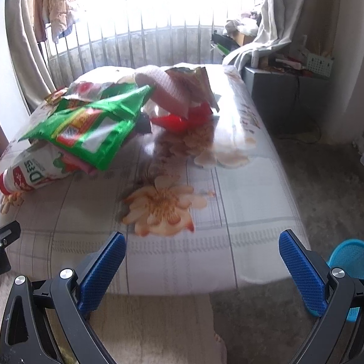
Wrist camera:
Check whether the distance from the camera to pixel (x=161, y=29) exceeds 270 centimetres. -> No
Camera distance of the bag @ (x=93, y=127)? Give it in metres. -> 0.189 metres
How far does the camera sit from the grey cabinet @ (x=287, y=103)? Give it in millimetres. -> 848 millimetres
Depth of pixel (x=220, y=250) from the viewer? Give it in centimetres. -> 16.4 centimetres
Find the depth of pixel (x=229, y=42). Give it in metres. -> 1.226 metres
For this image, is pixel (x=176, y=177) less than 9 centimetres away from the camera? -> No
